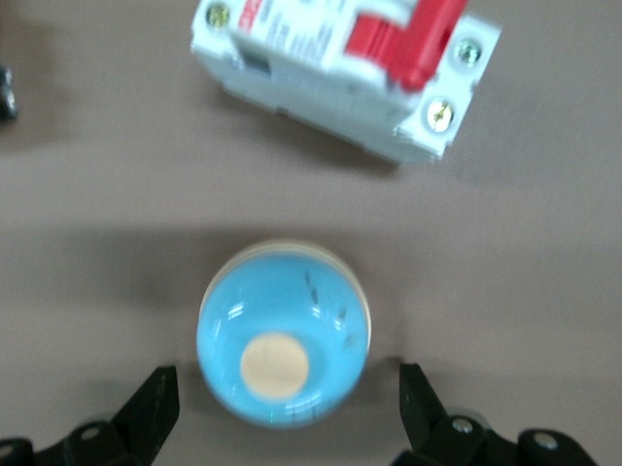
point (356, 242) vs point (411, 139), which is further away Probably point (356, 242).
What's the depth to point (225, 418)? 15.2 centimeters or so.
Compared with point (222, 70), is point (512, 322) closer to the camera? (Y/N) N.
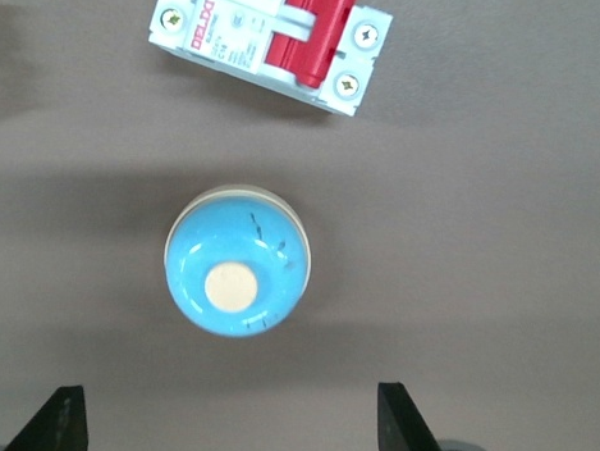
What's the depth to point (150, 124)? 20.8 centimeters or so.
